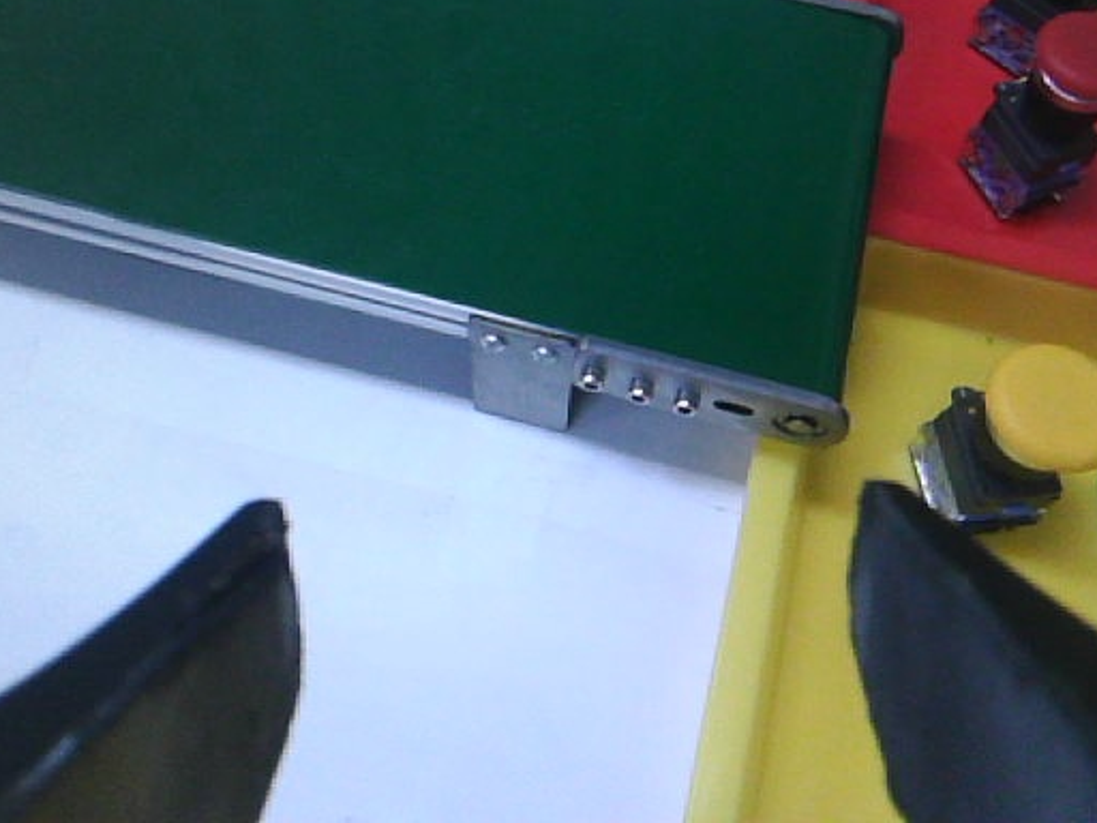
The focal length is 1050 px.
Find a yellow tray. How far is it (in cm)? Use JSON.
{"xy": [785, 753], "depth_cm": 31.7}
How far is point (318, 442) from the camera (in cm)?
36.0
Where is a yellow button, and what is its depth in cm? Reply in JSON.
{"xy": [1057, 416], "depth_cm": 29.6}
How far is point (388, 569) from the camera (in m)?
0.340
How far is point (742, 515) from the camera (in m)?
0.327
